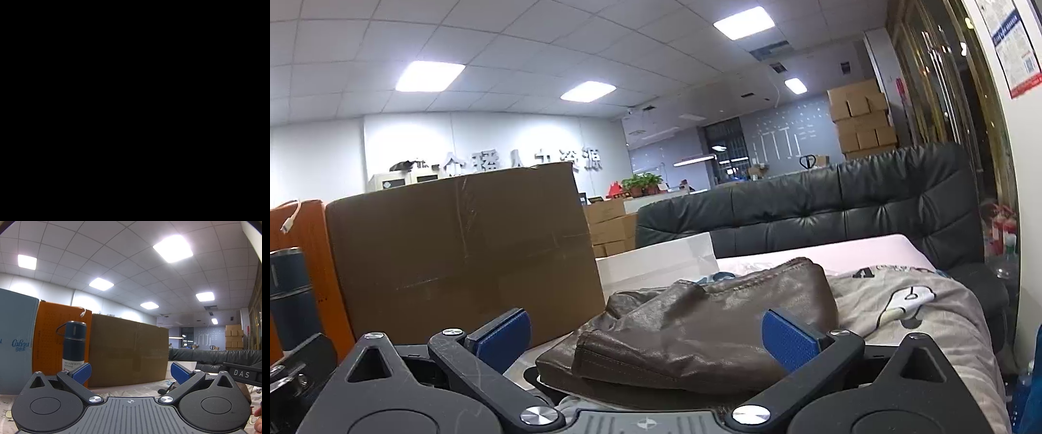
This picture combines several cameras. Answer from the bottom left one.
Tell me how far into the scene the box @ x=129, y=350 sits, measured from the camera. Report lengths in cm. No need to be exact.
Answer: Roughly 42 centimetres from the viewpoint.
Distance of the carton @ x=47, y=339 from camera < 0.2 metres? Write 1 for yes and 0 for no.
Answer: 0
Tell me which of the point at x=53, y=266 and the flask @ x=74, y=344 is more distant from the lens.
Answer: Looks like the point at x=53, y=266.
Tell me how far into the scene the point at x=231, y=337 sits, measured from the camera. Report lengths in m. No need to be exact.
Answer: Somewhere near 2.80 metres.
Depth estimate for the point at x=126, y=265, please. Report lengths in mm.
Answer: 2353 millimetres.
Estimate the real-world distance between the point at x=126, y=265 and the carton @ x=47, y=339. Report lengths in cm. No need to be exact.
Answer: Around 255 centimetres.
